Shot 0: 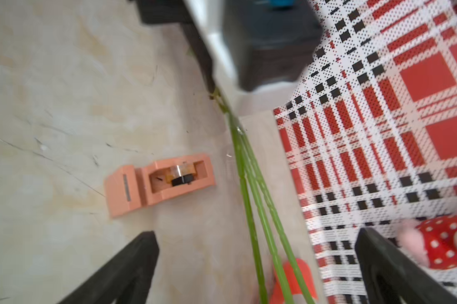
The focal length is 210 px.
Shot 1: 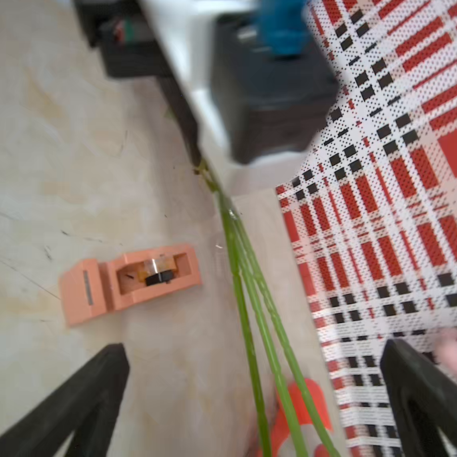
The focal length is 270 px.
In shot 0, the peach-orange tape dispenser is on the left.
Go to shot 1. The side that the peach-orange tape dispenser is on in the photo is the left.
